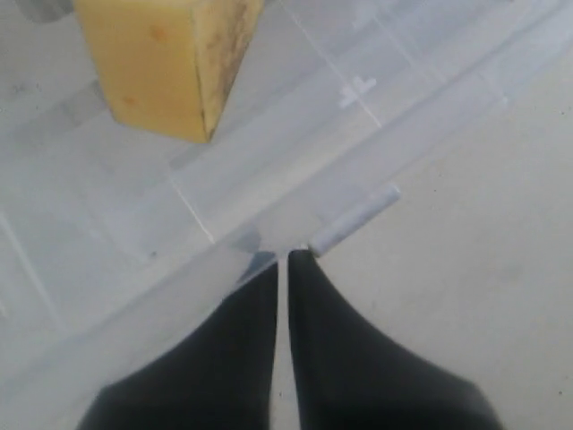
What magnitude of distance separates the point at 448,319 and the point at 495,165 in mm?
114

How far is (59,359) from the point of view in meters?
0.29

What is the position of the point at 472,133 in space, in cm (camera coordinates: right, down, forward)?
(13.6, -4.5, 32.3)

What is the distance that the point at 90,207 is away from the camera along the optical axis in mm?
328

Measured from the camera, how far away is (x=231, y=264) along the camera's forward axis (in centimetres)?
30.5

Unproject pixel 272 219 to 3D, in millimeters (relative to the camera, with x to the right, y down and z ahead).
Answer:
(-9, 18, 313)

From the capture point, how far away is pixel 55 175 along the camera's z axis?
0.34 m

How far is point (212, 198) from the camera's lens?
1.054 feet

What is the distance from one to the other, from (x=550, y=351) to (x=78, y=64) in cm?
40.5

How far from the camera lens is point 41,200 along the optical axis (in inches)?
13.13

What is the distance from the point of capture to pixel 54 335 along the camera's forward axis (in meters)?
0.30

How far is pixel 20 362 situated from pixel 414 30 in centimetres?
37.4

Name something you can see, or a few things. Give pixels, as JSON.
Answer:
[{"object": "white tab handle", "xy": [357, 219]}]

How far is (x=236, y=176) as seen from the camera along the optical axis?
326mm

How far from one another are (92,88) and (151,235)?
14.1cm
